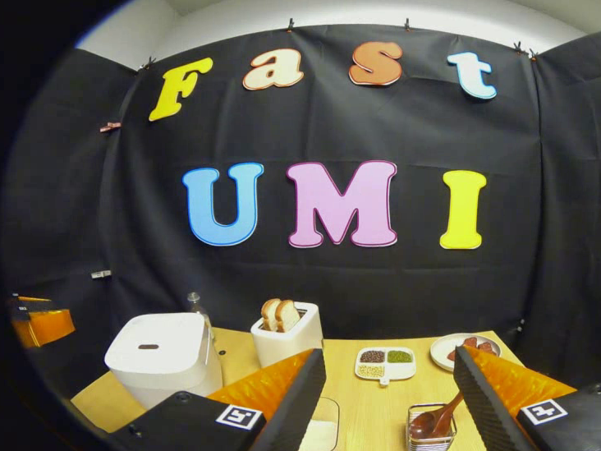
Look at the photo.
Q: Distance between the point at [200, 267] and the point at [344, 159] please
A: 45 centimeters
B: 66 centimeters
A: B
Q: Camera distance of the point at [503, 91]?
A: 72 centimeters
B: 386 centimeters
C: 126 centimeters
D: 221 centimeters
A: A
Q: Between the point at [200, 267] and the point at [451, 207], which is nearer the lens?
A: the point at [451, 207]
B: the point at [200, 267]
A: A
